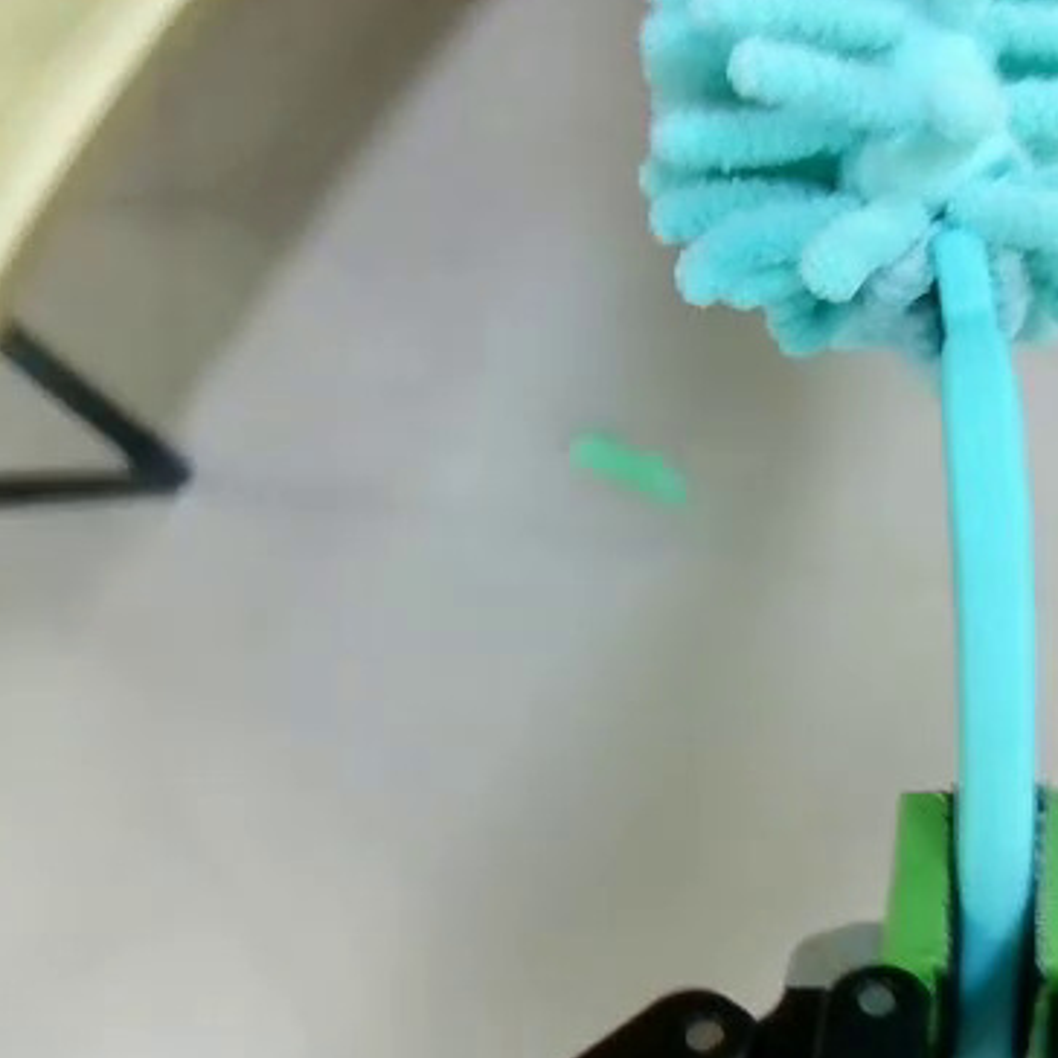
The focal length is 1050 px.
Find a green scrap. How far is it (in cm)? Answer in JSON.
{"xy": [643, 472], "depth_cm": 32.9}
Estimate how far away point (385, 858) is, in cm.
33.0
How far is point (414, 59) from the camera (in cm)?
31.8
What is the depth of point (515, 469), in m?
0.328
